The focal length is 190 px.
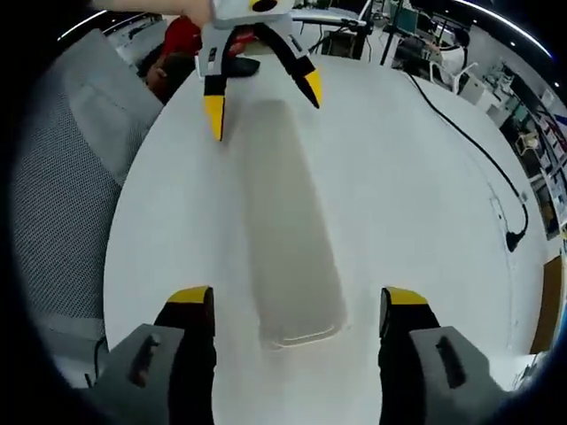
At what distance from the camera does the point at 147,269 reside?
134mm

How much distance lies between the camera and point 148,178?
0.181 m

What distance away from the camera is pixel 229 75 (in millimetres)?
286

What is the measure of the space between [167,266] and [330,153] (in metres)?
0.202

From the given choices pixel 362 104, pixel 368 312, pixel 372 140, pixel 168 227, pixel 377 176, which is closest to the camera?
pixel 368 312

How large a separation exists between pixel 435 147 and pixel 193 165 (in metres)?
0.346

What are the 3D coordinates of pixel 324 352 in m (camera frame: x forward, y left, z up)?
(0.112, -0.026, -0.113)

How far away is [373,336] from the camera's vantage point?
0.117 m

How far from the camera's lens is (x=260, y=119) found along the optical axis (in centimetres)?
22.4

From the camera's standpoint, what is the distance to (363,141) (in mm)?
212

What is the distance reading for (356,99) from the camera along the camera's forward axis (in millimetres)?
259

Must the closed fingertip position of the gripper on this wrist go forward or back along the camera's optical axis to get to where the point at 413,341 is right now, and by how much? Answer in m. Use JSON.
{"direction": "back", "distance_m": 0.079}

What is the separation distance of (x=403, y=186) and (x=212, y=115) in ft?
0.720

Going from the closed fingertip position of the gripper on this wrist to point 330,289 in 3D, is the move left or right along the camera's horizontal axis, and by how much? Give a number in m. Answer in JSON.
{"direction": "right", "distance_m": 0.019}

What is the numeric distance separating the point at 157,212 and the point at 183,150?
0.279ft

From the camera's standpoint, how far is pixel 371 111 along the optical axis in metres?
0.247

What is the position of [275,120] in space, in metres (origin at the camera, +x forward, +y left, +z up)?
(0.222, 0.021, 0.113)

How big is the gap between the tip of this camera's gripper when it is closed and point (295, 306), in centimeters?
2.2

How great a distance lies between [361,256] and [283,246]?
0.223ft

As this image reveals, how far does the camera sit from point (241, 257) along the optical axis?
0.146 metres

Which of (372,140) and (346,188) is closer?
(346,188)

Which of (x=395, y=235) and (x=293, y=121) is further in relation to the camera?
(x=293, y=121)

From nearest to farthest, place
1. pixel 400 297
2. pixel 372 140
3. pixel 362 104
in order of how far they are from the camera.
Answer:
pixel 400 297, pixel 372 140, pixel 362 104

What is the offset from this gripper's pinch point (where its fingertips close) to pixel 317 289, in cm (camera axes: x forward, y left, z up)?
(0.9, -0.9, -0.9)

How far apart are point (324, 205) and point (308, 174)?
3.7 cm

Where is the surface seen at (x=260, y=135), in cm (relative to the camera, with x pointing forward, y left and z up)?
(20.9, 3.8, 8.7)

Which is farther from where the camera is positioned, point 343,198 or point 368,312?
point 343,198
